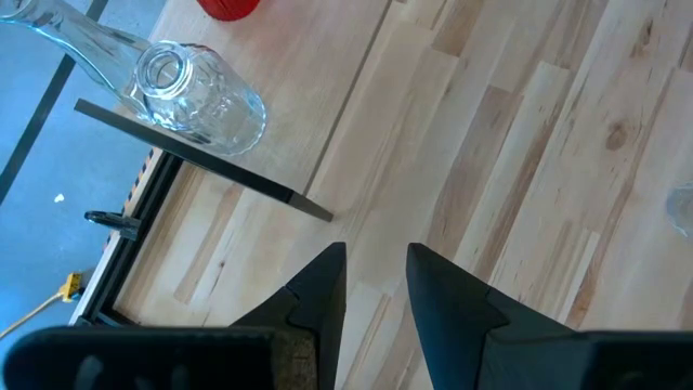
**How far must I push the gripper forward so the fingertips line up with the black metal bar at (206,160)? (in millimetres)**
158 millimetres.

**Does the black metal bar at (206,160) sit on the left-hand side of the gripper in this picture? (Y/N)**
Y.

